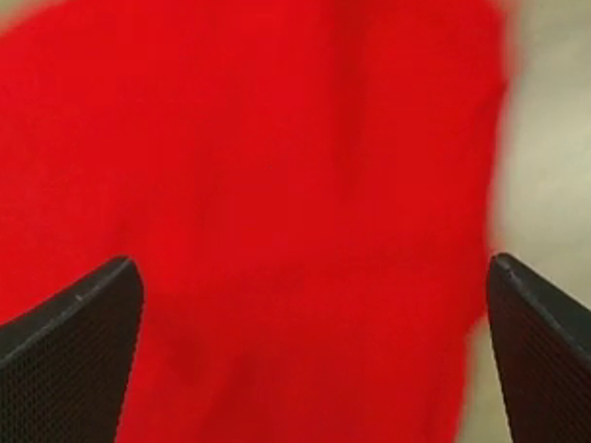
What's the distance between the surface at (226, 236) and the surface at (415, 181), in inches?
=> 3.2 in
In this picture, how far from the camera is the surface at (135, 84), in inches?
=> 13.2 in
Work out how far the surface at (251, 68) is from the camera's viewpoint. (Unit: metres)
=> 0.325 m
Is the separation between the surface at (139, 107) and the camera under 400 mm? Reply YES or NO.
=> YES
